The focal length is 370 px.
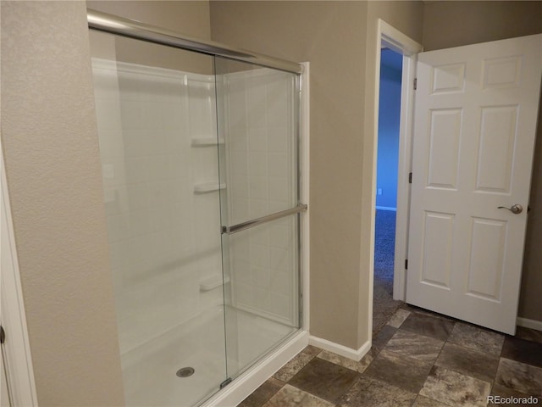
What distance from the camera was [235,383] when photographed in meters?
1.99

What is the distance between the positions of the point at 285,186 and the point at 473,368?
1569 millimetres

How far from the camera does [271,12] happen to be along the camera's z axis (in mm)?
2316

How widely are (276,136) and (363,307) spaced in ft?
3.93

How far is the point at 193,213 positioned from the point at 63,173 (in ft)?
5.18

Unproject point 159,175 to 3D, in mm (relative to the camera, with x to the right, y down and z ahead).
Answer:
(-702, -179, 2354)

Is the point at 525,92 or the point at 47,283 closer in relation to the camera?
the point at 47,283

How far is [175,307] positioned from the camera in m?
2.50

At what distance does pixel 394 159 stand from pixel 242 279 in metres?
5.07

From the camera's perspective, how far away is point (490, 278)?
261cm

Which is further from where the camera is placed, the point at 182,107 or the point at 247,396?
the point at 182,107

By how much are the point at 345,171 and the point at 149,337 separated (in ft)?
5.18

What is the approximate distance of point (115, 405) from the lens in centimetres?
121

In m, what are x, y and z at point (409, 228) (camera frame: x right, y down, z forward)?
(1.10, 0.20, 2.96)

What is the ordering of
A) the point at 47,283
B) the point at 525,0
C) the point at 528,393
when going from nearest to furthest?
the point at 47,283 < the point at 528,393 < the point at 525,0

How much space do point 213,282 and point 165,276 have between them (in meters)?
0.36

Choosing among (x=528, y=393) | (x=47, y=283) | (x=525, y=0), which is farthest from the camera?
(x=525, y=0)

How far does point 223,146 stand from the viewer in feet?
6.81

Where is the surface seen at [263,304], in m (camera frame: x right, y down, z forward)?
(-0.05, 0.67, 2.46)

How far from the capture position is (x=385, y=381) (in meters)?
2.14

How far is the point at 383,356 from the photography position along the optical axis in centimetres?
238

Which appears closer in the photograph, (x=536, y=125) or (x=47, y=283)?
(x=47, y=283)

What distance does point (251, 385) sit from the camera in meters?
2.06
